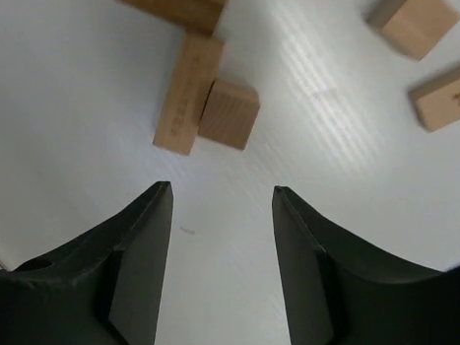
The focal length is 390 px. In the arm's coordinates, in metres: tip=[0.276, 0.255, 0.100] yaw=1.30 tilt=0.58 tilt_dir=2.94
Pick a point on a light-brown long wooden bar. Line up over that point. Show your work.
Light-brown long wooden bar: at (188, 93)
Where the gripper would land: (226, 138)
Offset right in the picture ≈ -0.023 m
Offset up in the picture ≈ 0.025 m
Picture right, in the arm's axes = (cos(yaw), sin(yaw)) = (cos(1.30), sin(1.30)) = (0.267, 0.964)
Picture up, in the arm's axes = (-sin(yaw), cos(yaw)) = (-0.964, 0.267)
Move = offset right × picture right + offset up × picture up = -0.023 × (0.267, 0.964) + 0.025 × (-0.964, 0.267) = (-0.030, -0.015) m
Goal = tip + move = (0.276, 0.255) + (-0.030, -0.015) = (0.246, 0.240) m
Length of the move = √((-0.030)² + (-0.015)²) = 0.034 m
Lined up before moving (within 0.02 m)? 0.034 ≥ 0.02, so no
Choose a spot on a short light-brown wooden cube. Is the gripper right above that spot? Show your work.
Short light-brown wooden cube: at (229, 112)
Where the gripper would land: (226, 138)
Offset right in the picture ≈ 0.001 m
Offset up in the picture ≈ 0.015 m
Picture right, in the arm's axes = (cos(yaw), sin(yaw)) = (cos(1.30), sin(1.30)) = (0.267, 0.964)
Picture up, in the arm's axes = (-sin(yaw), cos(yaw)) = (-0.964, 0.267)
Move = offset right × picture right + offset up × picture up = 0.001 × (0.267, 0.964) + 0.015 × (-0.964, 0.267) = (-0.014, 0.005) m
Goal = tip + move = (0.276, 0.255) + (-0.014, 0.005) = (0.262, 0.260) m
Length of the move = √((-0.014)² + 0.005²) = 0.015 m
Lined up (within 0.02 m)? 0.015 < 0.02, so yes
